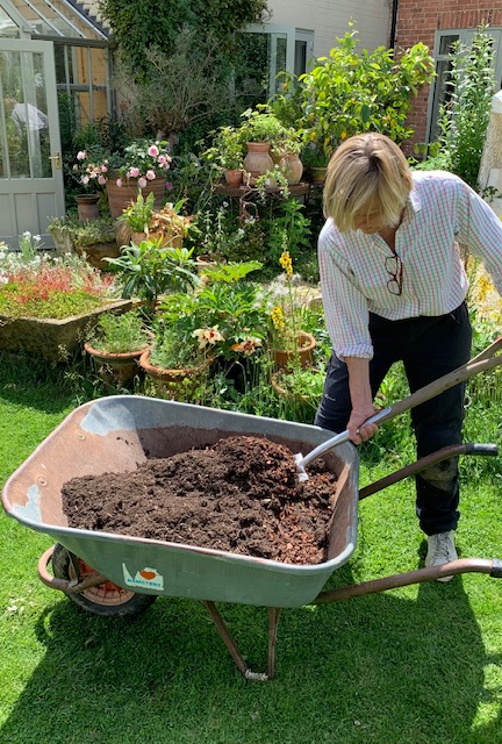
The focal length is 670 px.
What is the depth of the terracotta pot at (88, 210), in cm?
753.9
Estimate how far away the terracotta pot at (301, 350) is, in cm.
401.6
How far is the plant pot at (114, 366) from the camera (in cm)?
416.8
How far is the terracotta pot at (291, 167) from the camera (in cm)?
689.1
